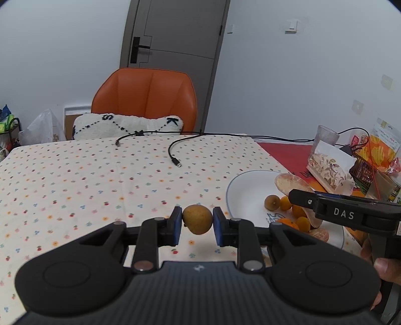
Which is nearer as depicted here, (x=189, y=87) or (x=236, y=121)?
(x=189, y=87)

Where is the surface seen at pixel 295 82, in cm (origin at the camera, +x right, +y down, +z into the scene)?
(54.7, -48.0, 87.4)

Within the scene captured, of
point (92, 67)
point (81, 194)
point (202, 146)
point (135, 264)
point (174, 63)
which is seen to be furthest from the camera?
point (174, 63)

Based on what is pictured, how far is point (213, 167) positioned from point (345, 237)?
1.014 ft

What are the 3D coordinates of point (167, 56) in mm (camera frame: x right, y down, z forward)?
(-268, -956, 1390)

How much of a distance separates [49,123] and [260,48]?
166.3 centimetres

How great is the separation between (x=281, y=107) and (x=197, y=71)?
927mm

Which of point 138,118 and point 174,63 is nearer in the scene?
point 138,118

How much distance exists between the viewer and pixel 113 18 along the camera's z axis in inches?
40.27

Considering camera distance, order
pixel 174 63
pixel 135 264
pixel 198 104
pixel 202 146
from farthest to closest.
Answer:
pixel 198 104
pixel 174 63
pixel 202 146
pixel 135 264

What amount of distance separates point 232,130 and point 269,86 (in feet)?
1.680

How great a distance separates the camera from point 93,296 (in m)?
0.039

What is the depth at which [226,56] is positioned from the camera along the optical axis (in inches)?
56.51

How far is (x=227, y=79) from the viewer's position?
148.0 cm

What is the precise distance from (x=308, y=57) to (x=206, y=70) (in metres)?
1.044

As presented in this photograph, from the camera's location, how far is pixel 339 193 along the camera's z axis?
361mm

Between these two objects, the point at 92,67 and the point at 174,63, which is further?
the point at 174,63

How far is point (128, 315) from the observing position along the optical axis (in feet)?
0.116

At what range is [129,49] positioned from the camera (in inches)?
48.18

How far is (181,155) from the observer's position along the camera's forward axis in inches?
16.34

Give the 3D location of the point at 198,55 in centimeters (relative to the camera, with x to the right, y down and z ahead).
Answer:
(-0.3, -101.5, 148.1)

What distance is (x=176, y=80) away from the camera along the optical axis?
2.502ft

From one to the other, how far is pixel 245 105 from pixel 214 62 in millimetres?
639
